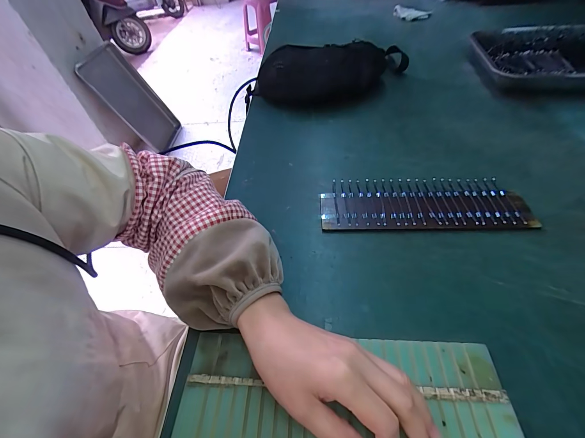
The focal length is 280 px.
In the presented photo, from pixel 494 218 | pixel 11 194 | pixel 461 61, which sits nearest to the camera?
pixel 11 194

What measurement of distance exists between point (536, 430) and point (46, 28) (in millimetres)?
1924

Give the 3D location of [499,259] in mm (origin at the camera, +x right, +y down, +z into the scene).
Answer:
(235, 46, 313)

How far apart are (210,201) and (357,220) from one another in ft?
0.60

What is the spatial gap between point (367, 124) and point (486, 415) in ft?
1.40

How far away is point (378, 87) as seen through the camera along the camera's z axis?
1.934 ft

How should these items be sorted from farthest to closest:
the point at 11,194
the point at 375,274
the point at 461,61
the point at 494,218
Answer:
the point at 461,61 → the point at 494,218 → the point at 375,274 → the point at 11,194

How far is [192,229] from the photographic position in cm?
25.6

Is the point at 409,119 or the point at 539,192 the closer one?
the point at 539,192

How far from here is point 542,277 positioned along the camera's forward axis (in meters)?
0.30

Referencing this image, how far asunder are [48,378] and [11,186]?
128 mm

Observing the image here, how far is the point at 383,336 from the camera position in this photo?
0.867 feet

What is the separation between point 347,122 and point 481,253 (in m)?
0.31

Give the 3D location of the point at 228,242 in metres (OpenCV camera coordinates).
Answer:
(-0.061, 0.023, 0.260)

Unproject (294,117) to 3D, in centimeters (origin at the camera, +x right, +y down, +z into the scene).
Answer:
(0.4, -19.4, 52.7)

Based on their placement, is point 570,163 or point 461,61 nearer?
point 570,163

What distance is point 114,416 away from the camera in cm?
26.2

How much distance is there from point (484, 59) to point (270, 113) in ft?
1.52

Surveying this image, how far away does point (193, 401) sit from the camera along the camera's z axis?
233 millimetres

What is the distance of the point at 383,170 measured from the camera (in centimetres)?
40.6

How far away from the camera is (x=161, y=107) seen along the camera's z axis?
176.9cm

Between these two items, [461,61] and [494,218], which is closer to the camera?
[494,218]

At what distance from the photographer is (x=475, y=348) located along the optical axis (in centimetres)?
25.2
